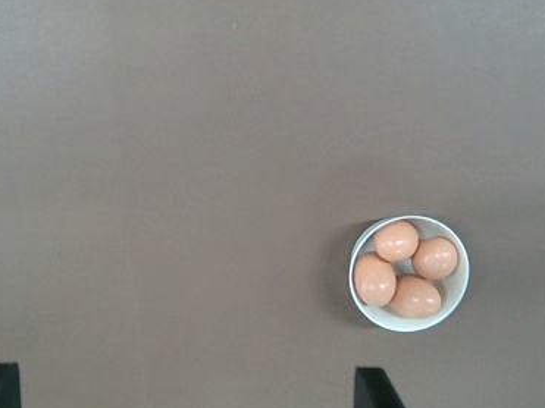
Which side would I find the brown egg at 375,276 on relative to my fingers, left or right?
right
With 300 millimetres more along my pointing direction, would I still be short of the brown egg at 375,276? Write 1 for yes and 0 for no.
1
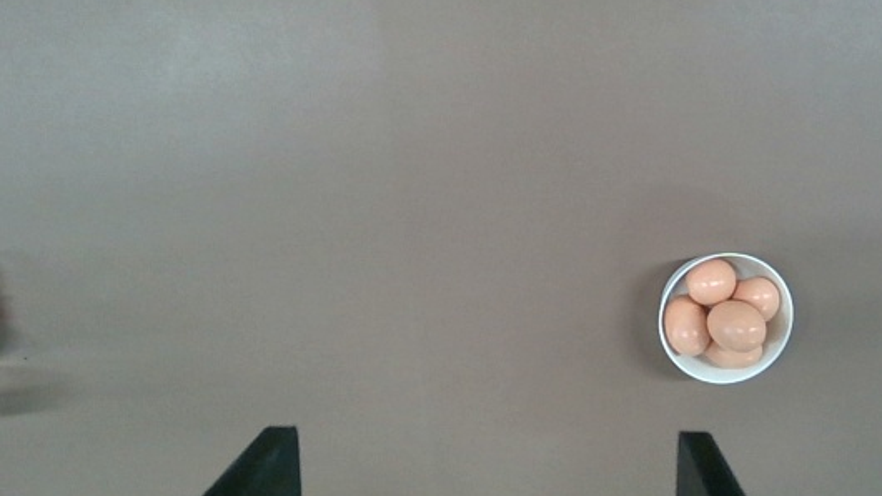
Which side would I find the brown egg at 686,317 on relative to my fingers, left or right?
right
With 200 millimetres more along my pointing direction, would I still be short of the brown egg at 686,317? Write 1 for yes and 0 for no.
1
